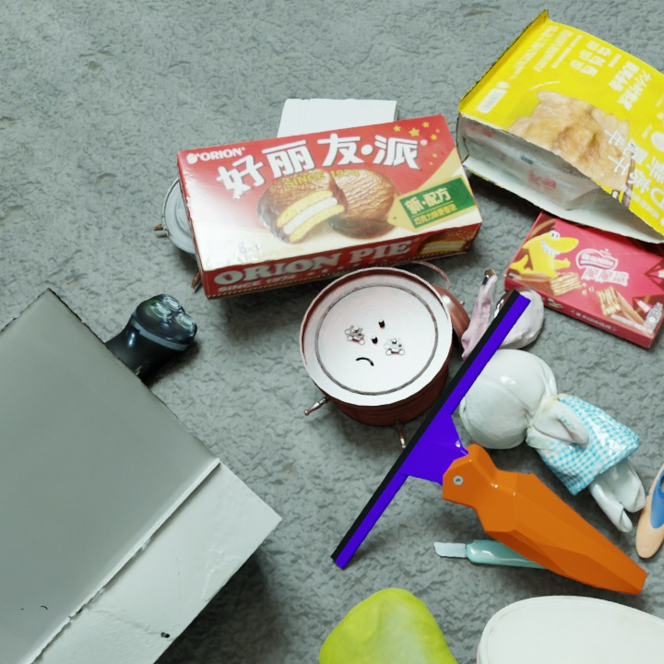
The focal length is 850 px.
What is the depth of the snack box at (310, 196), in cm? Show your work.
Endpoints: (191, 228), (468, 182)
Actual size ≈ 23.8 cm
Size in the image = sqrt((468 - 191)^2 + (228 - 182)^2) = 281 px
Depth = focal length * actual size / size in the image = 850 * 23.8 / 281 = 72.0 cm
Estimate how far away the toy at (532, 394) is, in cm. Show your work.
Endpoints: (474, 307), (631, 531)
Actual size ≈ 20.6 cm
Size in the image = sqrt((631 - 474)^2 + (531 - 307)^2) = 274 px
Depth = focal length * actual size / size in the image = 850 * 20.6 / 274 = 63.9 cm
